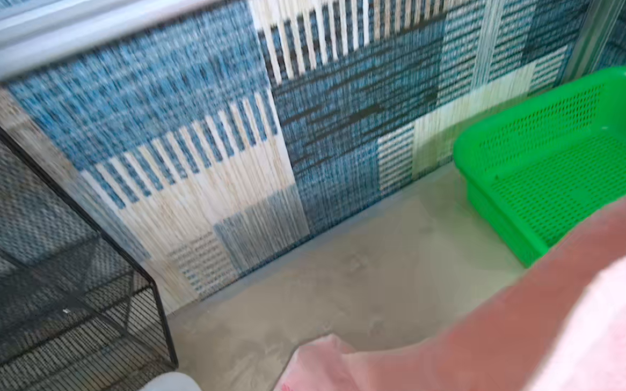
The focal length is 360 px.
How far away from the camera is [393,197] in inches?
24.68

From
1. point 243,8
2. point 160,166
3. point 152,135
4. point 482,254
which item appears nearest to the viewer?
point 243,8

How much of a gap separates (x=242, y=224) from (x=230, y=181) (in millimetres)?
75

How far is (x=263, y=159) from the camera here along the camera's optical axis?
477 mm

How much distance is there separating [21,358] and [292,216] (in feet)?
1.242

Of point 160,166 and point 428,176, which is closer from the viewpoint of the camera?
point 160,166

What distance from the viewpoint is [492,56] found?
1.844 ft

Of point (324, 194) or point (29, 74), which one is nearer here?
point (29, 74)

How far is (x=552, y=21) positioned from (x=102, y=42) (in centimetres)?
63.0

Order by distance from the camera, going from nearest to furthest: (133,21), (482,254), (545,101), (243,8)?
(133,21) < (243,8) < (482,254) < (545,101)

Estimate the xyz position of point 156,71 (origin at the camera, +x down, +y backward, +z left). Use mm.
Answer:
(-109, -357, 147)

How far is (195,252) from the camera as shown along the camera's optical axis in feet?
1.681

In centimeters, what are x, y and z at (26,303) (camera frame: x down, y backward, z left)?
(11.8, -42.3, 32.7)

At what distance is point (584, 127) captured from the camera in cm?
61.2

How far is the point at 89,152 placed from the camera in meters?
0.372

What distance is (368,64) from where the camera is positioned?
1.532 feet

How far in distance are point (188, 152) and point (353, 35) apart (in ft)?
0.751

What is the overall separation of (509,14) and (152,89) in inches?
19.33

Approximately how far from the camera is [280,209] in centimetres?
54.2

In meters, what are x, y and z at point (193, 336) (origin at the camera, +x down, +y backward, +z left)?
(0.188, -0.511, 0.169)

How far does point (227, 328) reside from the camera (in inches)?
20.09

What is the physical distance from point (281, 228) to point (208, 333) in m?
0.176
